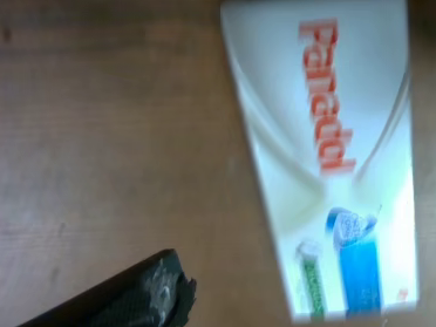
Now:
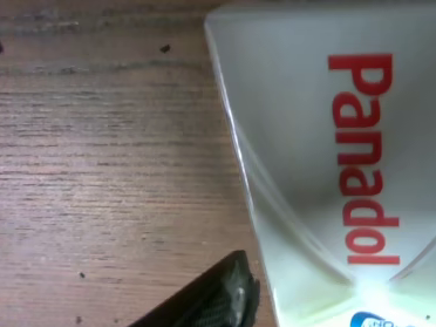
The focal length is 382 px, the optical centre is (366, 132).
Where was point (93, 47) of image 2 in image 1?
[89, 34]
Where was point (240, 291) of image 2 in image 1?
on the gripper
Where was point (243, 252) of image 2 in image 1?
on the gripper
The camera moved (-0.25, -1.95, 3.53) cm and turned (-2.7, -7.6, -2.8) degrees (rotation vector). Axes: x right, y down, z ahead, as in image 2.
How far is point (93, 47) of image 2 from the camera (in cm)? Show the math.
In image 1: (89, 34)
Lens distortion: too large to triangulate
Depth: about 9.1 cm
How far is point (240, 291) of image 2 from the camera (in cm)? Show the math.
In image 1: it moves with the camera, so can't triangulate
Depth: about 8.4 cm
